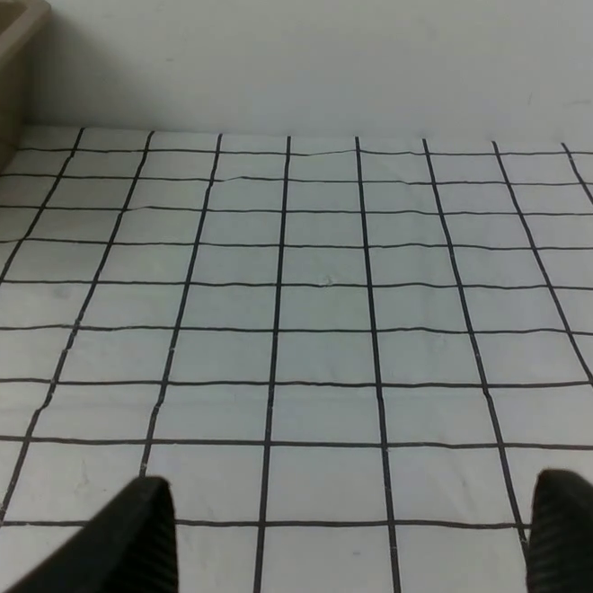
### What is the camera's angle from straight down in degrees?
55 deg

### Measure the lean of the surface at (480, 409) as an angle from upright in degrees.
90 deg

